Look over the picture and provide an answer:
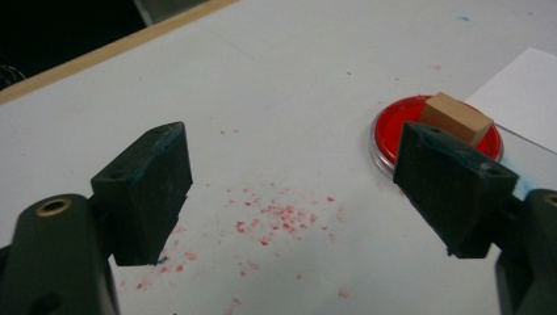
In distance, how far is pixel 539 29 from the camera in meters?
0.27

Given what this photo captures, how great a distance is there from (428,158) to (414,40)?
24.4 centimetres

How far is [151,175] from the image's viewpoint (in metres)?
0.08

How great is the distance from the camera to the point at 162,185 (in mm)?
84

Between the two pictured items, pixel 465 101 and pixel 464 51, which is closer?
pixel 465 101

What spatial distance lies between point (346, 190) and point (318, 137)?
52mm

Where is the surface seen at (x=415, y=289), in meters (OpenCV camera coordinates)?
(0.070, 0.067, 0.144)

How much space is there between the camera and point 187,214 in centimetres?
19.2

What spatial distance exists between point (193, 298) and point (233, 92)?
0.18 meters

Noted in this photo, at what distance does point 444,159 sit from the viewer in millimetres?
84

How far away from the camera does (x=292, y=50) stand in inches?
12.05

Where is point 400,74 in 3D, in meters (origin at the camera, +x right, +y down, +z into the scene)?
(0.109, -0.075, 0.255)

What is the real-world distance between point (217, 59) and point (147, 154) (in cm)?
26.3

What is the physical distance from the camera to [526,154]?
0.18 metres

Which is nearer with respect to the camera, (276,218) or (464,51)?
(276,218)

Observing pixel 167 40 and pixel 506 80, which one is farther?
pixel 167 40

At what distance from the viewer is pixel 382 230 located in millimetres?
166
